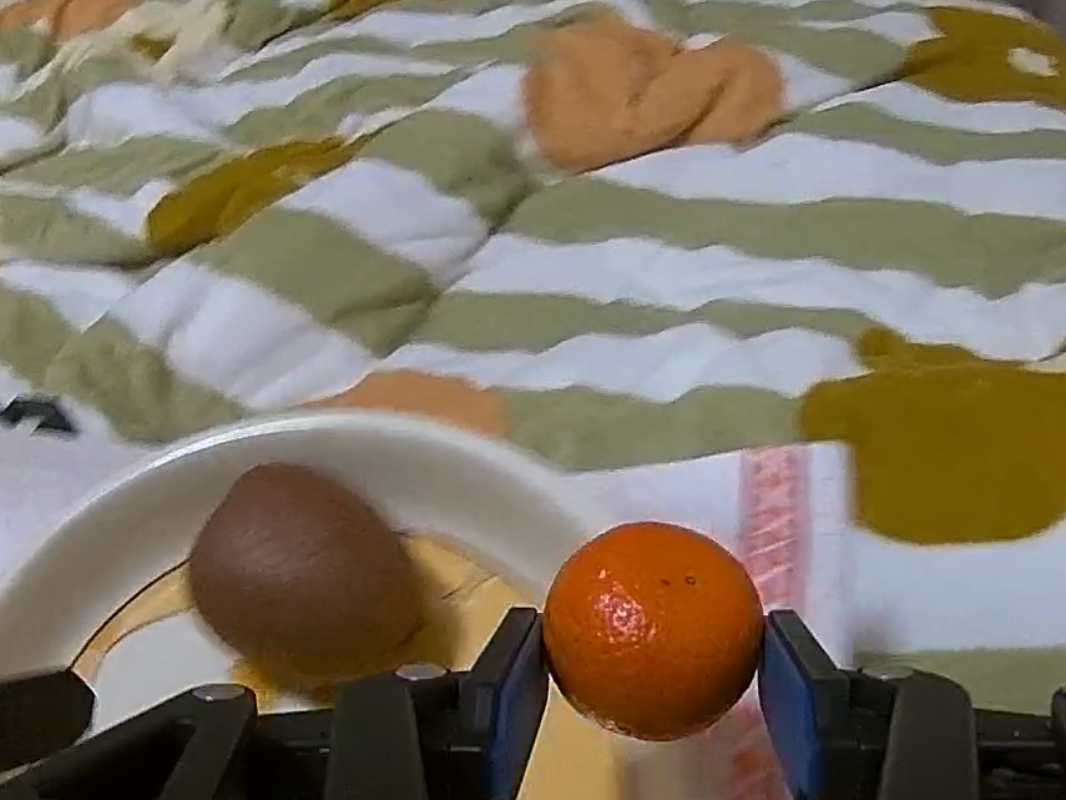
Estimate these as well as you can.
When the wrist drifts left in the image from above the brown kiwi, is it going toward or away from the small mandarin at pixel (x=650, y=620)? Away from
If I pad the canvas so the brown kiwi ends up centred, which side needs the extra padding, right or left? Left
